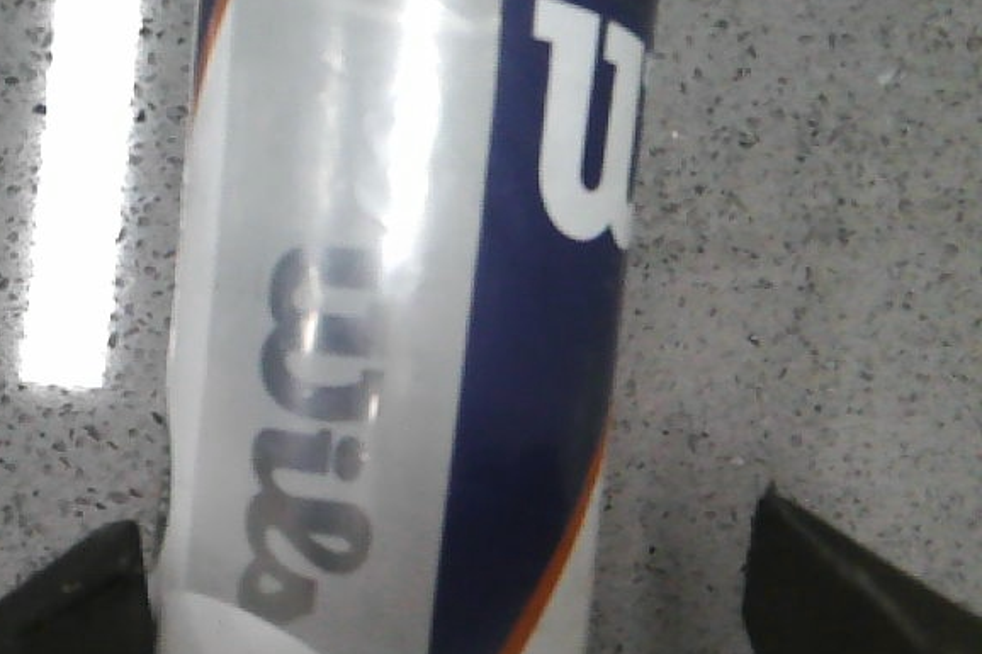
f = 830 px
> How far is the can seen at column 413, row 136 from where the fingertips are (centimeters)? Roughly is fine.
6
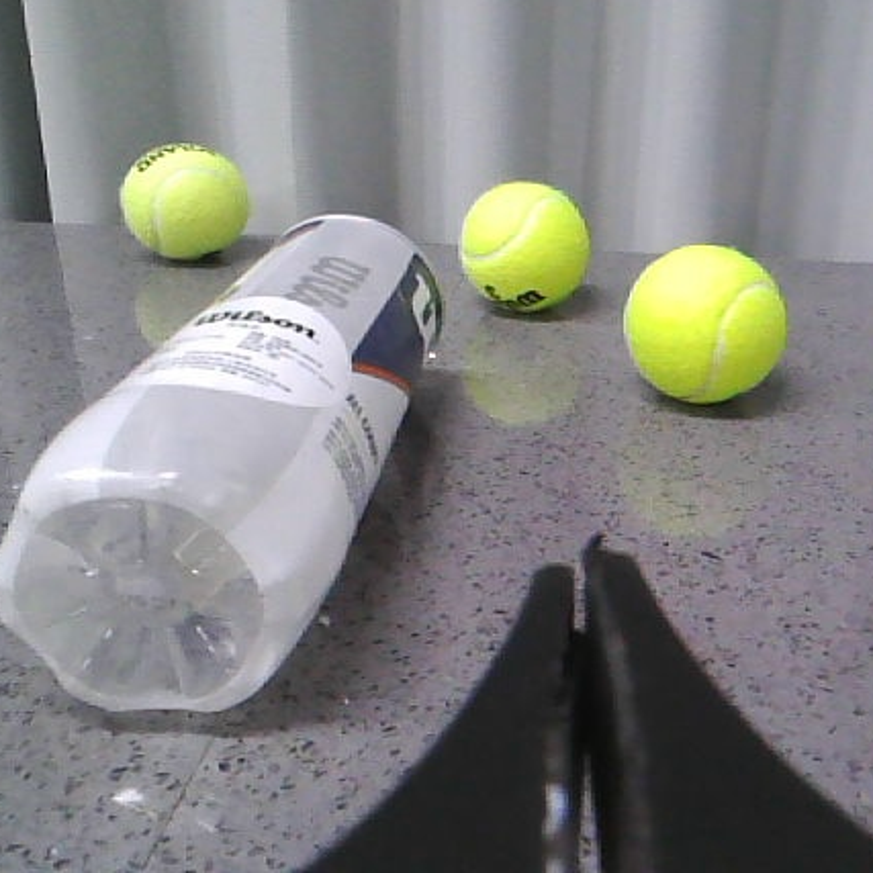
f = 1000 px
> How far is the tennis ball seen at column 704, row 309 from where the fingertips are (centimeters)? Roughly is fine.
29
